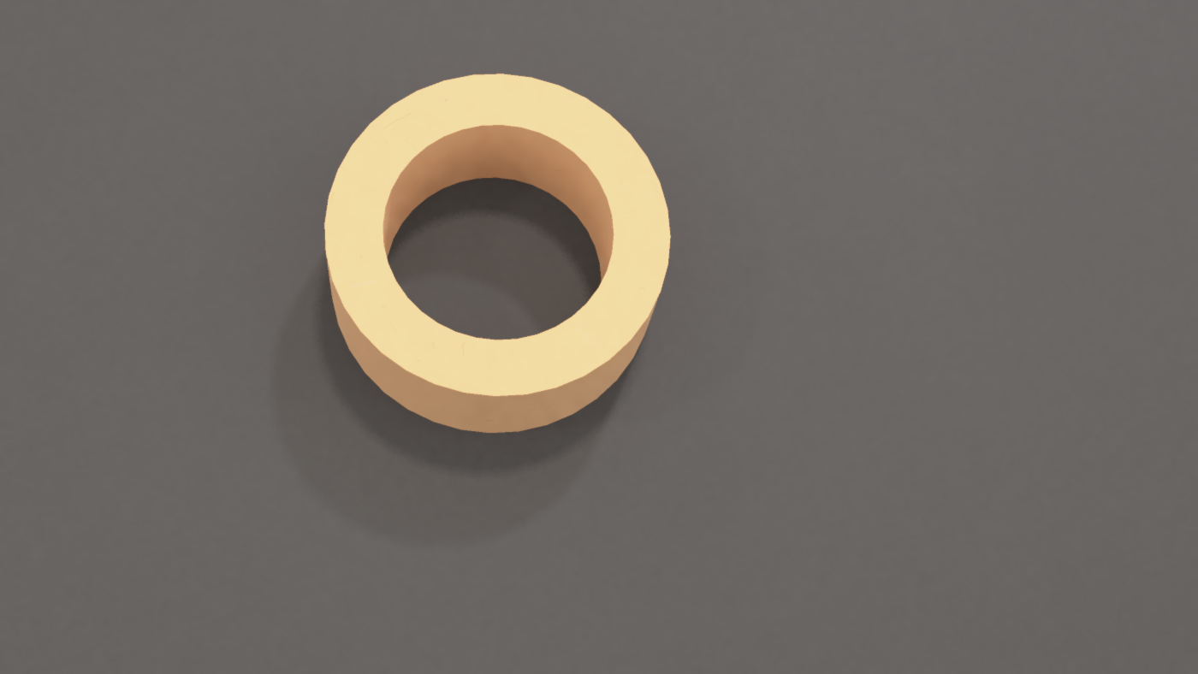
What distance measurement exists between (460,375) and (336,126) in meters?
0.052

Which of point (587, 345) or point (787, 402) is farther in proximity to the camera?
point (787, 402)

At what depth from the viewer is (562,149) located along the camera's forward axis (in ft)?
0.860

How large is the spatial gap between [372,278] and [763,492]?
6.4 centimetres

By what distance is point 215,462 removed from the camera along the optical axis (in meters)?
0.261

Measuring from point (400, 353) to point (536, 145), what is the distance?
38 mm

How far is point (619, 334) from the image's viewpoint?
0.829 ft

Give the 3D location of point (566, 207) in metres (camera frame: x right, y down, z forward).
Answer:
(-0.005, -0.020, 0.278)

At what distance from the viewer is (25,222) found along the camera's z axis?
270mm

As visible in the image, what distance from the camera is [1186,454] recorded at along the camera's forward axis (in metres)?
0.275

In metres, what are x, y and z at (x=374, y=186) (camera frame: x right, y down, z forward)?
(-0.031, -0.021, 0.256)

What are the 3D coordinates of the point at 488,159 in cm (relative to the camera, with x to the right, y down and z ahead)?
(-1.6, -2.6, 27.2)

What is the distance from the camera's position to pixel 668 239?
0.258 meters

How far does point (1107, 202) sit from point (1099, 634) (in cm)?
6.8

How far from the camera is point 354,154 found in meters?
0.257

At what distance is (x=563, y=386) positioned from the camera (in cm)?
25.0

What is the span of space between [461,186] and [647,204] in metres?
0.034

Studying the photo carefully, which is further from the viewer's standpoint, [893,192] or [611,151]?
[893,192]

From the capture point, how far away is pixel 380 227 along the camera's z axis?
254 millimetres

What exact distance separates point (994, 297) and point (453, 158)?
0.277 ft
